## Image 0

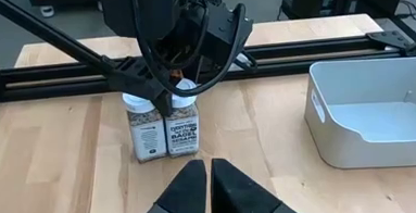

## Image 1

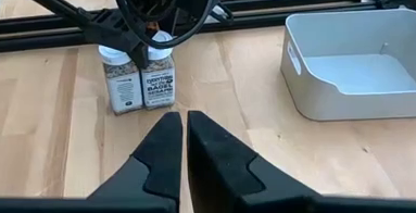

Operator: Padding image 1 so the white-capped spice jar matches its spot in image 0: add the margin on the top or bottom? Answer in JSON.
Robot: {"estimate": "top"}
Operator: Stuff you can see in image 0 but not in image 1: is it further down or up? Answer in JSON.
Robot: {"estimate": "up"}
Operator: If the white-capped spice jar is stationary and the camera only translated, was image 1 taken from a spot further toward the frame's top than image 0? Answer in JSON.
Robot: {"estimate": "no"}
